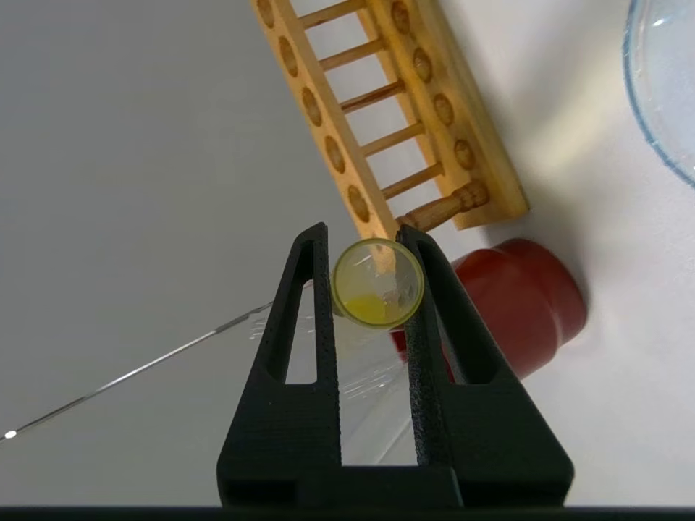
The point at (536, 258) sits 27.2 centimetres from the camera.
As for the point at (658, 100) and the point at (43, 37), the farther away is the point at (43, 37).
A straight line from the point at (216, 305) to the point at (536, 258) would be 28.8 centimetres long.
